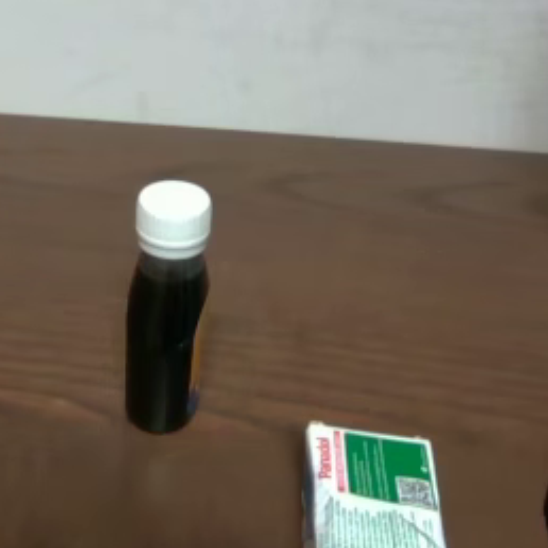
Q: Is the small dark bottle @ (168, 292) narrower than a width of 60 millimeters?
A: Yes
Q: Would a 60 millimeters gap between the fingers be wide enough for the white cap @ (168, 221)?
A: Yes
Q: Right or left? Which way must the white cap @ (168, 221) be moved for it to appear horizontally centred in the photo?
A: Right
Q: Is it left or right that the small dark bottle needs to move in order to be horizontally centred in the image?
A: Right
